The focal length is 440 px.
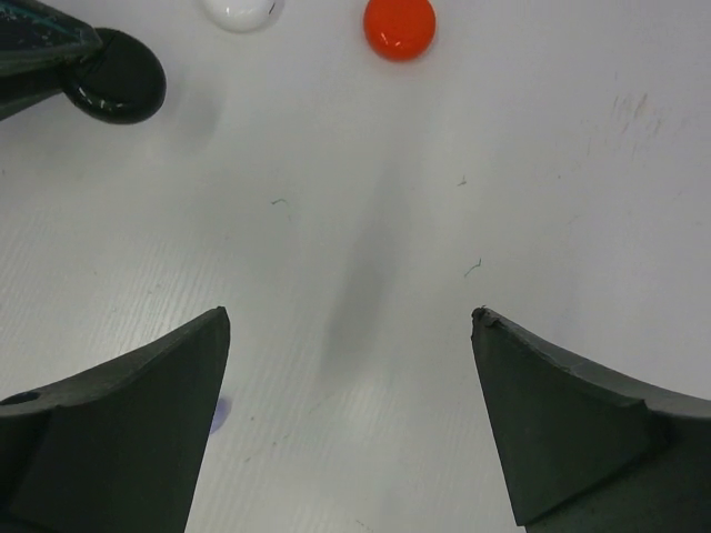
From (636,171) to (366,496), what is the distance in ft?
0.965

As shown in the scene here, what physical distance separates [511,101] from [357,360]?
0.691ft

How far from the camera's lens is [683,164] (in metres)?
0.318

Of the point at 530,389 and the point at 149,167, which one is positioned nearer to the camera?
the point at 530,389

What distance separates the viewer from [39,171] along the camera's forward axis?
26.4 cm

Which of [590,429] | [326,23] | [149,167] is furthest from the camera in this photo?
[326,23]

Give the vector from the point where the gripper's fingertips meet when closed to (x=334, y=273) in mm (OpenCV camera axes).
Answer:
(-11, -13, 130)

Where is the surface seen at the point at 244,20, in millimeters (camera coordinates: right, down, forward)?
(-72, -160, 278)

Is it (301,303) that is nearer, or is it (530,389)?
(530,389)

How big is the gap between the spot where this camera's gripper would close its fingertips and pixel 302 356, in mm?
132

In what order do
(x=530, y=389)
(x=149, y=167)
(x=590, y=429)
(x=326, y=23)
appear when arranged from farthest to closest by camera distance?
1. (x=326, y=23)
2. (x=149, y=167)
3. (x=530, y=389)
4. (x=590, y=429)

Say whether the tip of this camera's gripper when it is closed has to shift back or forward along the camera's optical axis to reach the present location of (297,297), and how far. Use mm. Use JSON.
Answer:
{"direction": "forward", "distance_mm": 126}

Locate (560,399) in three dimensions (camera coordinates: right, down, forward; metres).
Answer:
(0.041, 0.026, 0.086)

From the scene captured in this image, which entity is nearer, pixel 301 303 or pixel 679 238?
pixel 301 303

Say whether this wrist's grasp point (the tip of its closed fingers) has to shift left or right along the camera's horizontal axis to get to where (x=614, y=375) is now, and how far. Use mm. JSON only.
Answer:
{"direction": "right", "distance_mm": 55}

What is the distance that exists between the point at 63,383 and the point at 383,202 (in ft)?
0.746

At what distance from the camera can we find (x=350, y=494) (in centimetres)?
26.7

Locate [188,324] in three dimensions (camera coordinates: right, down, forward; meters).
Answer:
(-0.048, 0.016, 0.125)

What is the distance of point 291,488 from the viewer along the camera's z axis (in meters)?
0.264

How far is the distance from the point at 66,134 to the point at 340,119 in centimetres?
17.3

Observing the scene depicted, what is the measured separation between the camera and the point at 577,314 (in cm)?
29.7

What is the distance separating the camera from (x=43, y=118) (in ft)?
0.876

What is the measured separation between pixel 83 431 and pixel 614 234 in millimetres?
333

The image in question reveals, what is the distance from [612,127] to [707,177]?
8.2cm

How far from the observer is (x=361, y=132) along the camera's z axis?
0.954 ft

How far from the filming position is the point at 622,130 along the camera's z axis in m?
0.315

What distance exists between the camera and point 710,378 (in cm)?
30.4
